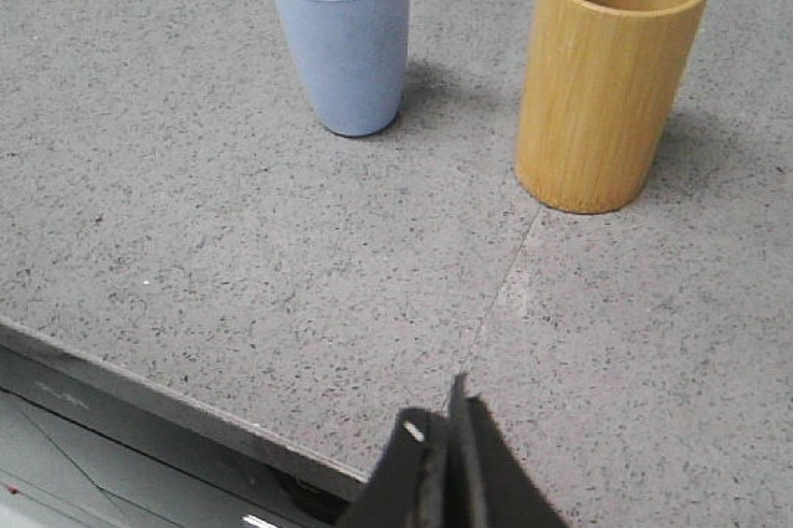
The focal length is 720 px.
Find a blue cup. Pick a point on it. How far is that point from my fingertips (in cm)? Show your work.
Where the fingertips would meet: at (449, 461), depth ≈ 11.7 cm
Blue cup: at (345, 25), depth ≈ 38.7 cm
Ahead = object depth − fingertip depth = 38.7 − 11.7 = 27.0 cm
Right of the fingertips ≈ -4.9 cm
Down from the fingertips ≈ -15.8 cm
Total distance = √(ahead² + right² + down²) = √(27.0² + (-4.9)² + (-15.8)²) = 31.7 cm
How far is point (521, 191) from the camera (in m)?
0.435
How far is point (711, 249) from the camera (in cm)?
40.6
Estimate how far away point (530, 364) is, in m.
0.361
